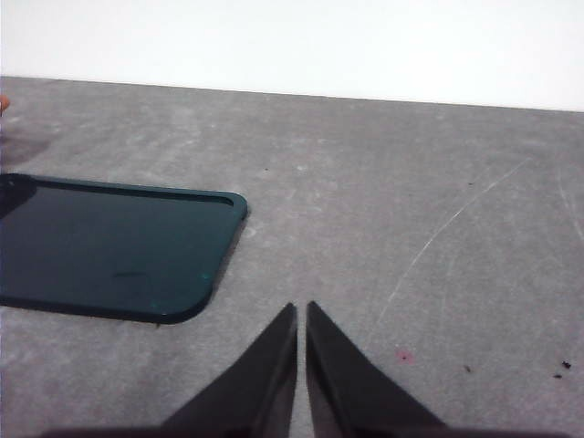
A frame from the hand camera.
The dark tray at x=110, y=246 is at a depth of 333 mm.
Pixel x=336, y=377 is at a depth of 80 mm.
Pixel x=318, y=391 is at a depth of 96 mm.
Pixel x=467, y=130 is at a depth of 580 mm.
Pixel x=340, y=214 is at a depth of 388 mm.
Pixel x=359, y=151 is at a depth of 513 mm.
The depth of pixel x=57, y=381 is 233 mm.
